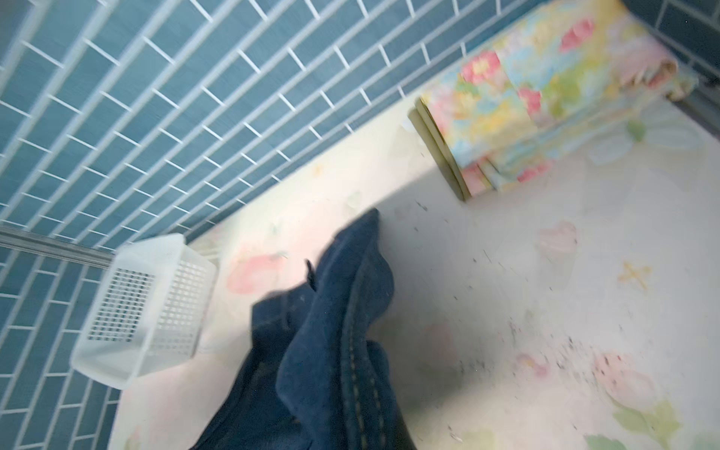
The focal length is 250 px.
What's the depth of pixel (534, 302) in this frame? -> Somewhere near 27.3 cm.
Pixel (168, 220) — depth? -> Roughly 67.5 cm from the viewpoint.
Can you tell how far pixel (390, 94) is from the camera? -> It's roughly 51.0 cm from the lens.
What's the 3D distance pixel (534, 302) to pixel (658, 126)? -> Somewhere around 22.4 cm.
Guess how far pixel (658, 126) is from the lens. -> It's roughly 27.4 cm from the lens.
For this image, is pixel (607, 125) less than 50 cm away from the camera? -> yes
